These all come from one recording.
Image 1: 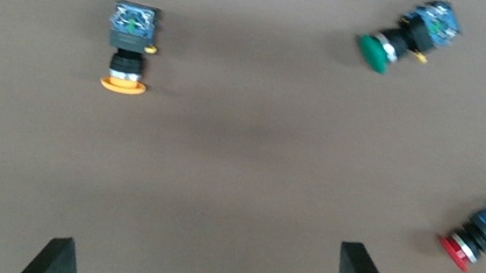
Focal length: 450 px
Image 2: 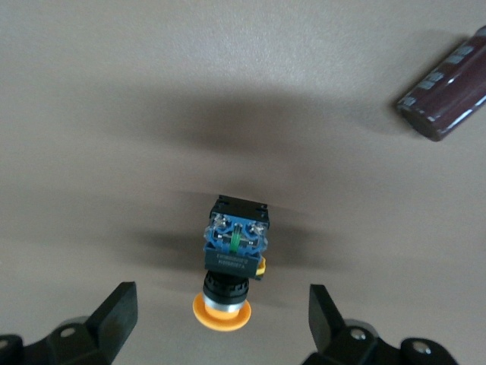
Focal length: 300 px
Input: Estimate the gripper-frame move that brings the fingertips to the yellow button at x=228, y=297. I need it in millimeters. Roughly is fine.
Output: 1 mm right / 11 mm down / 14 mm forward
